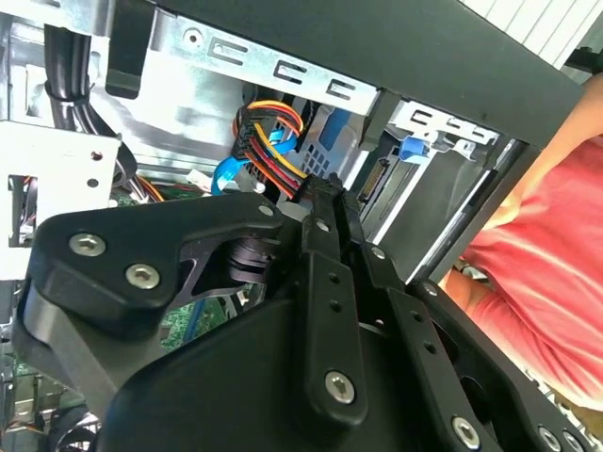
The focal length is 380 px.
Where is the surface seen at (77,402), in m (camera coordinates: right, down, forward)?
(-0.211, 0.170, 0.352)

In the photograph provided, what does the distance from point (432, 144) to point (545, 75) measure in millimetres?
59

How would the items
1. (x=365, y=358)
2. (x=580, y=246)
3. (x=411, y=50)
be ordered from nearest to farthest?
1. (x=365, y=358)
2. (x=411, y=50)
3. (x=580, y=246)

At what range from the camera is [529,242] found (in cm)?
68.9

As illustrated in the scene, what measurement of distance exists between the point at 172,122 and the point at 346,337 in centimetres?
26.0

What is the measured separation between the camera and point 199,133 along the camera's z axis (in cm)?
30.4

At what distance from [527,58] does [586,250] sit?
608 mm

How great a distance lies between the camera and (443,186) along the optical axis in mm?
247

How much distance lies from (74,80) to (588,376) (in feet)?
2.68

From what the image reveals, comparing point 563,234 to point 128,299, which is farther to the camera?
point 563,234

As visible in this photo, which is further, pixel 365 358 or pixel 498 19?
pixel 498 19

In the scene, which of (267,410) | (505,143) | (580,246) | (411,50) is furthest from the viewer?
(580,246)

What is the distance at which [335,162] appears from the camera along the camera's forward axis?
0.21 meters

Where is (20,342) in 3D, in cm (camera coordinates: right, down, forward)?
(-5.5, 2.3, 7.3)

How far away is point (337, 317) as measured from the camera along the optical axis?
79mm

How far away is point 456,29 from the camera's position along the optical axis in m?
0.14

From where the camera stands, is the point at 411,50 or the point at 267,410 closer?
the point at 267,410

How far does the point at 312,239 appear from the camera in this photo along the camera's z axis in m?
0.11

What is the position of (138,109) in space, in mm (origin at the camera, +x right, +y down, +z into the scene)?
(-117, -84, 271)

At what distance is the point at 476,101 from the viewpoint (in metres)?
0.16

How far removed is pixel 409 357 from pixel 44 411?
0.40 metres

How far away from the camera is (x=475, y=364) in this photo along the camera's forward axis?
3.86 inches

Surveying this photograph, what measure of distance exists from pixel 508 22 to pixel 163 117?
35.3cm
